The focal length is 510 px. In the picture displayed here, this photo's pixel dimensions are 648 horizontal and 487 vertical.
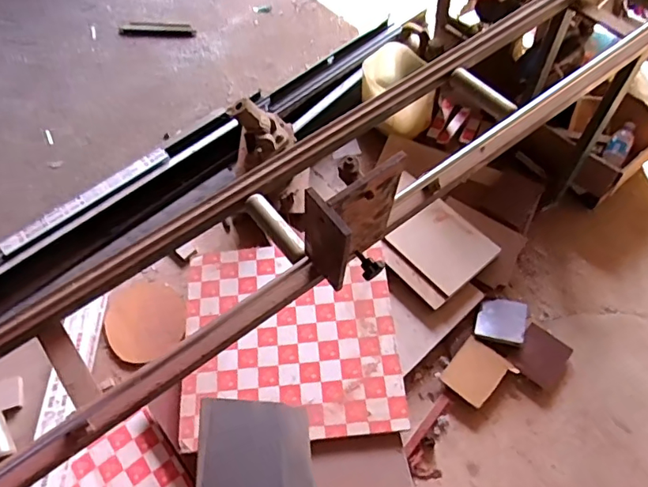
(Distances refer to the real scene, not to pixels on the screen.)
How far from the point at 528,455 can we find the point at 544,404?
5.57 inches

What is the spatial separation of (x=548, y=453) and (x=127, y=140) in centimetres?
179.3

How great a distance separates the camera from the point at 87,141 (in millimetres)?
2028

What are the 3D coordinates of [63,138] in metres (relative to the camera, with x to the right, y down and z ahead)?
(-1.031, -0.415, 2.027)

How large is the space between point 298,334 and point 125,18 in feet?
6.478

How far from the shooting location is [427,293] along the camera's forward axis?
4.777 feet

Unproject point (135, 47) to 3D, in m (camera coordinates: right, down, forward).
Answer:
(-0.870, -0.906, 2.362)

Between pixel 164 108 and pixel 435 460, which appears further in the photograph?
pixel 164 108

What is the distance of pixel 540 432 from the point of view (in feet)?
4.301

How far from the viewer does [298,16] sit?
2448mm

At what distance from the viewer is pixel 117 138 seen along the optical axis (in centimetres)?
203.4

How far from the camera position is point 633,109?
182.0cm

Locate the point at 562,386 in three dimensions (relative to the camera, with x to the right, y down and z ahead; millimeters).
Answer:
(638, 384, 1371)

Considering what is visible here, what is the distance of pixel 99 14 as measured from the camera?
99.37 inches

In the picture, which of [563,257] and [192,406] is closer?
[192,406]

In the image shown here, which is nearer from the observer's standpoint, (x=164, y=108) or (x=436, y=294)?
(x=436, y=294)

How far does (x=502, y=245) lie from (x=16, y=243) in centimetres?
150.5

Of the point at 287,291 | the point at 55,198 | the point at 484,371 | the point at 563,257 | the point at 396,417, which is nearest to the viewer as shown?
the point at 287,291

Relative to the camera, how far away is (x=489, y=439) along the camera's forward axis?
1318mm

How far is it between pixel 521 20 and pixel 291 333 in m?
0.930

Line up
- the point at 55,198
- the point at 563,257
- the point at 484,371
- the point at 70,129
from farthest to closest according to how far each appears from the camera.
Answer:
the point at 70,129, the point at 55,198, the point at 563,257, the point at 484,371

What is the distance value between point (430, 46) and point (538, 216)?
0.727 m

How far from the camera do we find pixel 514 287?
153.6cm
